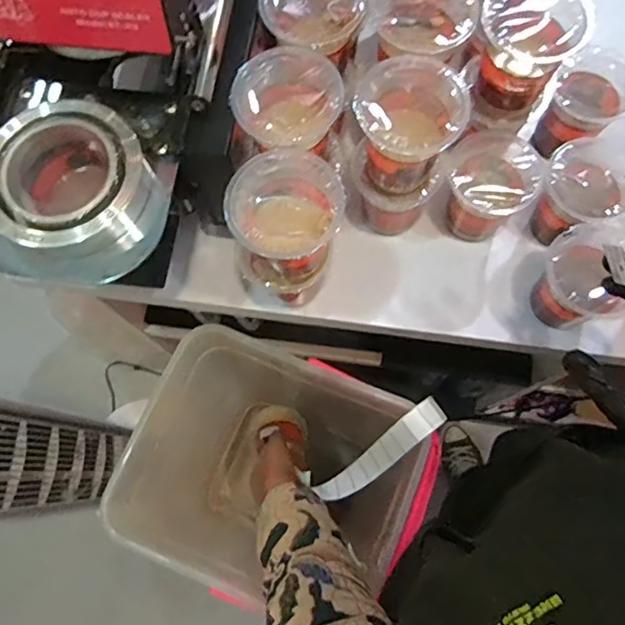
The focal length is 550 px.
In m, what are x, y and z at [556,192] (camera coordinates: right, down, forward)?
(0.234, -0.115, 0.530)

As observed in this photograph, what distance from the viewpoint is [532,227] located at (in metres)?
0.62

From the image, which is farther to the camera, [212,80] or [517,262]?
[517,262]

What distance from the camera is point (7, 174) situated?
42.4 centimetres

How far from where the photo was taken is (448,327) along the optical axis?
604 millimetres

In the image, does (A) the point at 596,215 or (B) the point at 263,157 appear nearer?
(B) the point at 263,157

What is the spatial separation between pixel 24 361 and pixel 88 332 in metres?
0.76

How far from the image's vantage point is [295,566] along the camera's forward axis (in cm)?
51.0

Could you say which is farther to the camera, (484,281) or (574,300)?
(484,281)

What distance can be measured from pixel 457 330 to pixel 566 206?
0.543ft

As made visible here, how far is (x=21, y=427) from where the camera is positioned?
0.72m

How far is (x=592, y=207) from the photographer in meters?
0.53

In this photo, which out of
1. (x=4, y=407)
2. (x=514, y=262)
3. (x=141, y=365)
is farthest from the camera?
(x=141, y=365)

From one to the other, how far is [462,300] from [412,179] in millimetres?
154

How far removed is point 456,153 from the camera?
0.56 m

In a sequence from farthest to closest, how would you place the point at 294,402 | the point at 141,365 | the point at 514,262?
the point at 141,365 → the point at 294,402 → the point at 514,262

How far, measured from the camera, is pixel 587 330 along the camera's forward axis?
59.1cm

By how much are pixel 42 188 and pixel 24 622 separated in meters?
1.63

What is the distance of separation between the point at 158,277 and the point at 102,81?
0.612ft

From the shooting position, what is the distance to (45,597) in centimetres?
167.9

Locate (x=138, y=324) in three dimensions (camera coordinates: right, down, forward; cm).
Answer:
(-32.6, 2.3, 103.3)

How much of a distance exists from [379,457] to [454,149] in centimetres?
35.9

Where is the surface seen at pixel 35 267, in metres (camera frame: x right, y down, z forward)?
(-0.221, -0.036, 0.439)
